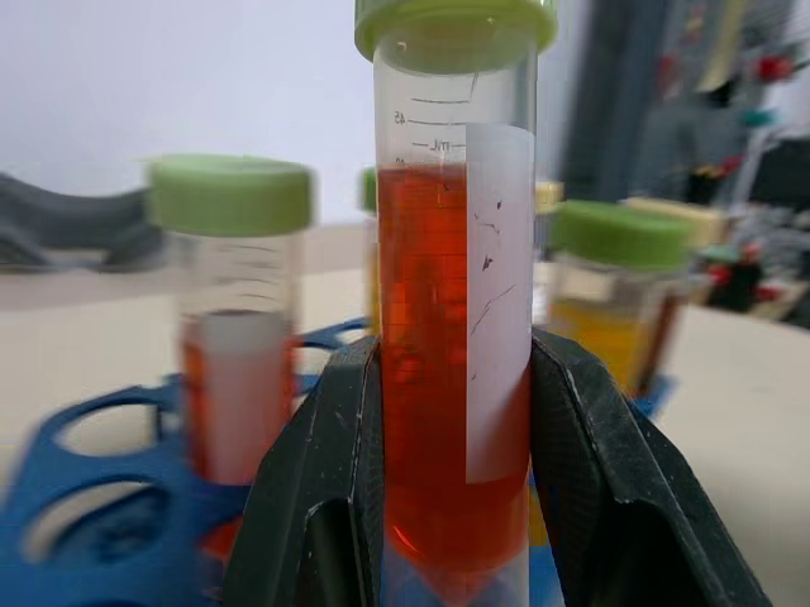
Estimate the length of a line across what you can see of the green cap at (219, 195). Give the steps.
Actual size ≈ 3.3 cm
Opposite edges: (150, 192), (310, 200)
Size in pixels = √((310 - 150)² + (200 - 192)²) = 160 px
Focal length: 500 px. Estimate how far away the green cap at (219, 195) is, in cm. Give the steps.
Depth = focal length × actual size / size in pixels = 500 × 3.3 / 160 = 10.3 cm
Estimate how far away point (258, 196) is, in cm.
10.2
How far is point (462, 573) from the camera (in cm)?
8.4
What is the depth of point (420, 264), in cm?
7.7
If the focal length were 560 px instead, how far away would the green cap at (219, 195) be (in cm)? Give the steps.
Depth = focal length × actual size / size in pixels = 560 × 3.3 / 160 = 11.6 cm
